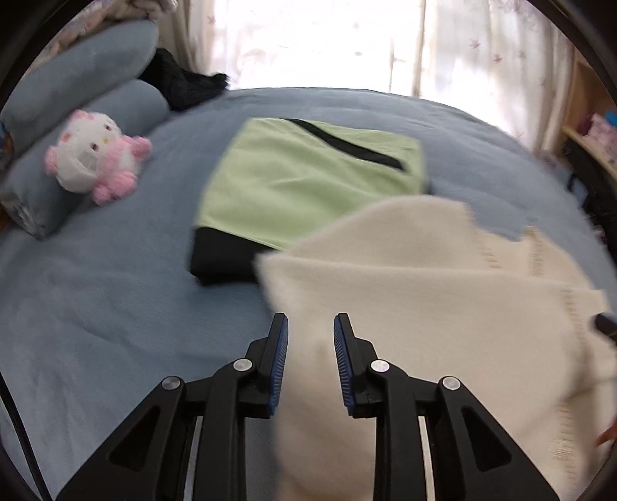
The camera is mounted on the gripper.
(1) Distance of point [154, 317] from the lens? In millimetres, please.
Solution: About 189 mm from the camera.
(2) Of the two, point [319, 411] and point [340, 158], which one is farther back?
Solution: Point [340, 158], it's more distant.
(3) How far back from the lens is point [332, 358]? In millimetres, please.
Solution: Approximately 151 mm.
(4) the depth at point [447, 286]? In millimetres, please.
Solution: I'd say 188 mm.
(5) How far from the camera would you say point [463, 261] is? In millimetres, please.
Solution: Roughly 203 mm from the viewpoint.
